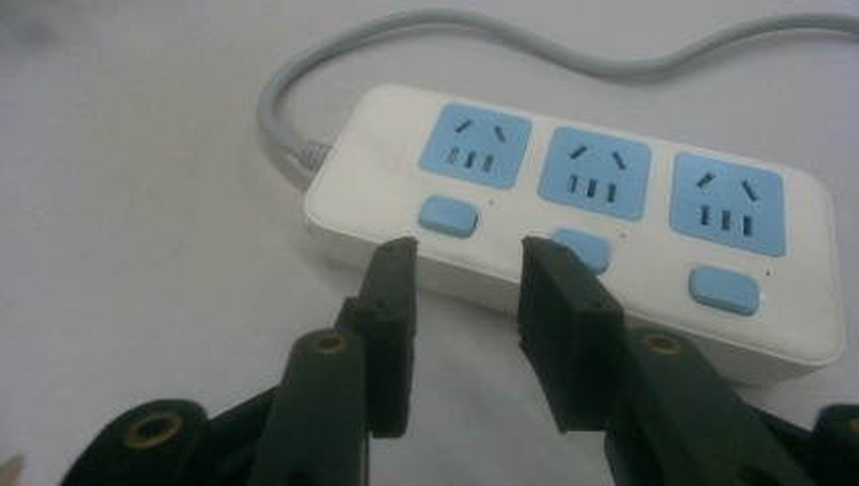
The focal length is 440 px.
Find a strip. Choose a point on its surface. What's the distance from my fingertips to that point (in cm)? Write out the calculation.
Where the fingertips would meet: at (463, 268), depth ≈ 11.2 cm
Strip: at (578, 217), depth ≈ 14.2 cm
Forward = object depth - fingertip depth = 14.2 - 11.2 = 3.0 cm
Right of the fingertips ≈ 3.9 cm
Down from the fingertips ≈ -1.5 cm
Total distance = sqrt(forward^2 + right^2 + down^2) = sqrt(3.0^2 + 3.9^2 + (-1.5)^2) = 5.1 cm
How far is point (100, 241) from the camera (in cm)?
18.1
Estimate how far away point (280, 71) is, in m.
0.215
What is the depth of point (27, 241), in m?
0.183
